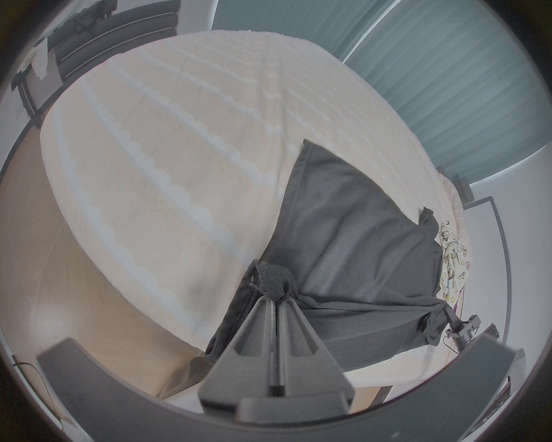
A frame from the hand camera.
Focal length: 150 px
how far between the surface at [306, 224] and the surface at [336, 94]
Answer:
44.7 cm or so.
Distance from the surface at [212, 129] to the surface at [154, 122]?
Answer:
Around 7.8 cm, point to point.
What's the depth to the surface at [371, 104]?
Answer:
Roughly 48.2 cm from the viewpoint.
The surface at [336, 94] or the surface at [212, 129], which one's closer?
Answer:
The surface at [212, 129] is nearer the lens.
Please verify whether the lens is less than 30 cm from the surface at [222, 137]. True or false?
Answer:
true
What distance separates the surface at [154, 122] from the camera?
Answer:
Roughly 13.2 cm from the viewpoint.
